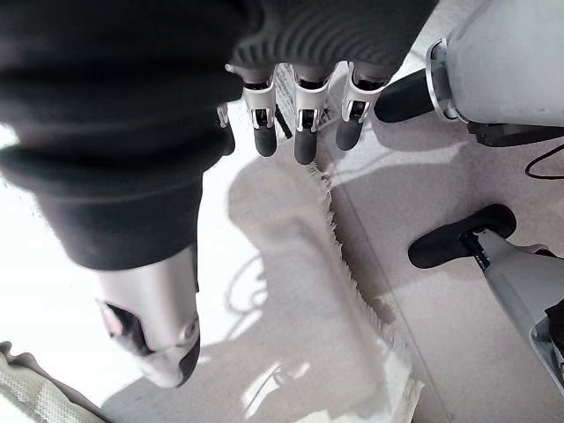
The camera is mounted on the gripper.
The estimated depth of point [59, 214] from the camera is 7 centimetres.
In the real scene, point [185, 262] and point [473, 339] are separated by 80 centimetres, point to point.
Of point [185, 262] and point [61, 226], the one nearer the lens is point [61, 226].
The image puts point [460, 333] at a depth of 65 centimetres.
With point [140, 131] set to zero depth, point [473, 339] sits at 59 centimetres.
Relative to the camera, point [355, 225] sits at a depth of 61 centimetres.
